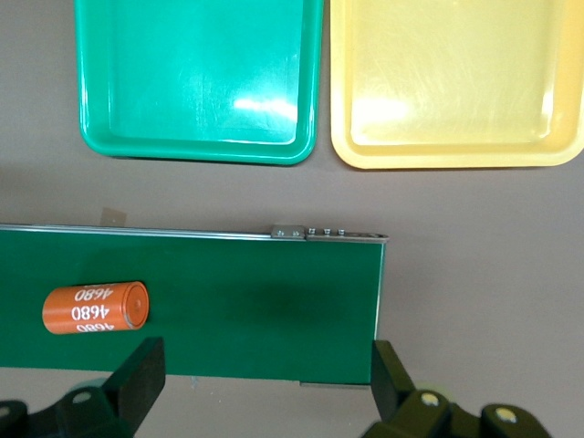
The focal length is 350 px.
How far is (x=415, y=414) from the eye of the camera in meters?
0.098

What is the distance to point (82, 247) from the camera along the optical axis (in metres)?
0.349

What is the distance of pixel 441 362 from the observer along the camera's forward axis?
430 millimetres

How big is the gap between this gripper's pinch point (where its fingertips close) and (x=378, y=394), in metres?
0.052

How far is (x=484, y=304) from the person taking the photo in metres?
0.416

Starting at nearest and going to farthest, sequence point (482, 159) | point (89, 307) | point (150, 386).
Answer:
point (150, 386) < point (89, 307) < point (482, 159)

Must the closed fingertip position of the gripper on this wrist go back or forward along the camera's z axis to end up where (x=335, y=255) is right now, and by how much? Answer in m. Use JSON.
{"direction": "forward", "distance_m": 0.180}

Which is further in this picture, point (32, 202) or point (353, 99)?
point (32, 202)

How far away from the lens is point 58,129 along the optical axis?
15.74 inches

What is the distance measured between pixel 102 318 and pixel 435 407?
0.308 m

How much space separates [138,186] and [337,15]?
283mm

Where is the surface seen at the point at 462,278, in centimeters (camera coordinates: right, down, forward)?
(19.7, 6.8, 41.2)

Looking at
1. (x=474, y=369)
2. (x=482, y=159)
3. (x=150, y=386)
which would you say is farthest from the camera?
(x=474, y=369)

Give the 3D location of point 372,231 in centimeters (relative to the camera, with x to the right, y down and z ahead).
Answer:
(9.0, 1.2, 40.7)

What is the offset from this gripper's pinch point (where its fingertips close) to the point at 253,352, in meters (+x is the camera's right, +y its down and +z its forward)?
(-0.031, 0.075, 0.197)

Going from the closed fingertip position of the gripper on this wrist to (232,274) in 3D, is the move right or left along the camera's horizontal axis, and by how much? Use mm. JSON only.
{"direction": "left", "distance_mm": 50}

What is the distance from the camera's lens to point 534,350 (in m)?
0.424

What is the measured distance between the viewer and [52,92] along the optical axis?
39.3 centimetres

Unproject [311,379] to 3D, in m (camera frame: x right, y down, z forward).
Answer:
(0.018, 0.163, 0.363)

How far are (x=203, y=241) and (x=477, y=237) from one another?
1.000 ft

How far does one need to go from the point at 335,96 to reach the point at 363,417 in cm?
38.9

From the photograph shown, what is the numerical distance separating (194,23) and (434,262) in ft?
1.239

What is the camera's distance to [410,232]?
405 millimetres

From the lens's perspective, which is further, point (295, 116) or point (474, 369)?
point (474, 369)

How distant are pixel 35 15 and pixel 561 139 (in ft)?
1.902

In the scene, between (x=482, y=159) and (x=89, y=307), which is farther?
(x=482, y=159)

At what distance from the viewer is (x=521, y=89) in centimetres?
37.6
